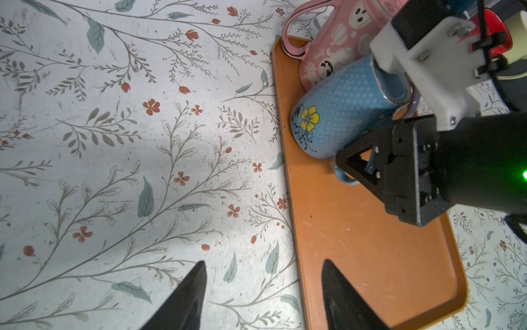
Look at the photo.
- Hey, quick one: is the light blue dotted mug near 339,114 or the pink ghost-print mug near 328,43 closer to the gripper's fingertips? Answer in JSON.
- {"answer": "light blue dotted mug"}
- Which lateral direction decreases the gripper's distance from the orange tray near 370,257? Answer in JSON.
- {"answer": "right"}
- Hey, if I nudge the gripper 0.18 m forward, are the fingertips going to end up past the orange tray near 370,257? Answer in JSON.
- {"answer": true}
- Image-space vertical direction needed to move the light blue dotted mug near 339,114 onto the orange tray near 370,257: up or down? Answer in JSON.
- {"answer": "down"}
